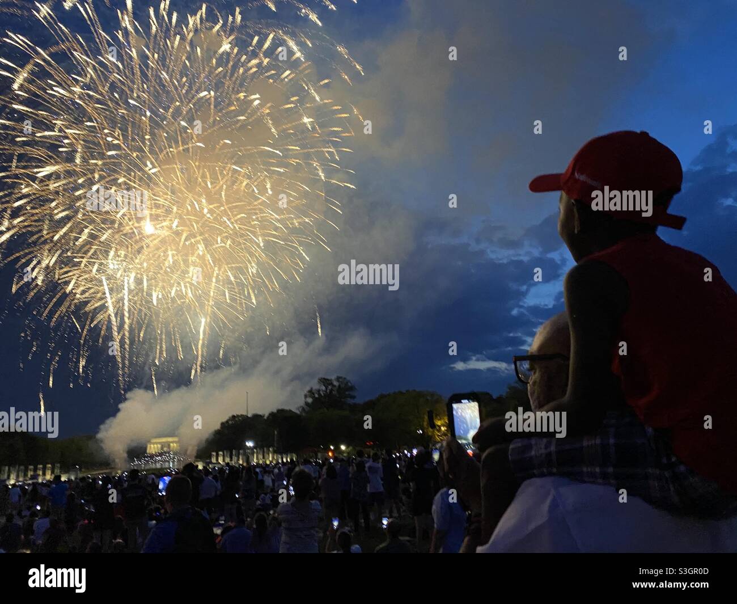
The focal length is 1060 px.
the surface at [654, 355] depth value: 68 in.
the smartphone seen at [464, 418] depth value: 84 in.
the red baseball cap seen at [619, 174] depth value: 73 in.
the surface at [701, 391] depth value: 68 in.
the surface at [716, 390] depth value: 68 in.
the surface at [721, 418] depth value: 68 in.
